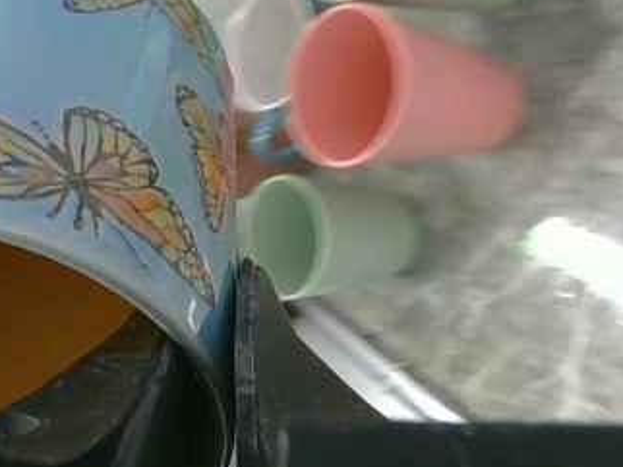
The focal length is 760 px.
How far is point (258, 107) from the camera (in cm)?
50.5
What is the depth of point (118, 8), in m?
0.157
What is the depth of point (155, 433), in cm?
7.2
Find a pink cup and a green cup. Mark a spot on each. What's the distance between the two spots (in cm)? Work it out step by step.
Pink cup: pixel (358, 78), depth: about 45.2 cm
Green cup: pixel (368, 249), depth: about 47.6 cm
Gap across the image: about 10.4 cm
Depth gap = 47.6 - 45.2 = 2.4 cm
Total distance = sqrt(gap across the image^2 + depth gap^2) = sqrt(10.4^2 + 2.4^2) = 10.7 cm
